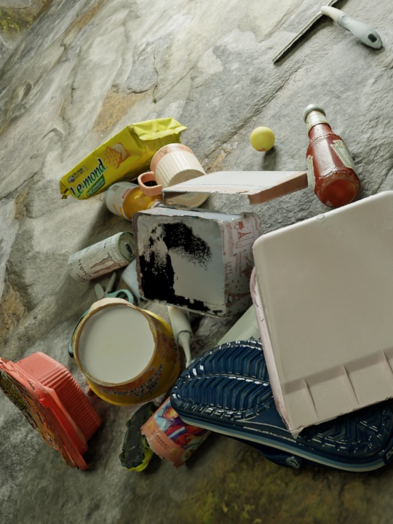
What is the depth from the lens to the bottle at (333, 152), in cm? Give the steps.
Opposite edges: (308, 105), (343, 206)
Real span parallel to the image plane ~ 15.0 cm
Span in the image = sqrt((343 - 308)**2 + (206 - 105)**2) = 107 px
Focal length ~ 670 px
Depth = focal length * real span / span in the image = 670 * 15.0 / 107 = 93.9 cm
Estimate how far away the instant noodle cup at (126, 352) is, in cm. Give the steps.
Opposite edges: (72, 353), (179, 353)
Real span parallel to the image plane ~ 14.2 cm
Span in the image = 179 - 72 = 107 px
Depth = focal length * real span / span in the image = 670 * 14.2 / 107 = 88.9 cm
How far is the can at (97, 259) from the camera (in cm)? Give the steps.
Opposite edges: (68, 273), (134, 243)
Real span parallel to the image plane ~ 13.1 cm
Span in the image = sqrt((134 - 68)**2 + (273 - 243)**2) = 72 px
Depth = focal length * real span / span in the image = 670 * 13.1 / 72 = 121.9 cm
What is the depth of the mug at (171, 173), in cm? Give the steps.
Opposite edges: (140, 175), (204, 175)
Real span parallel to the image plane ~ 11.1 cm
Span in the image = 204 - 140 = 64 px
Depth = focal length * real span / span in the image = 670 * 11.1 / 64 = 116.2 cm
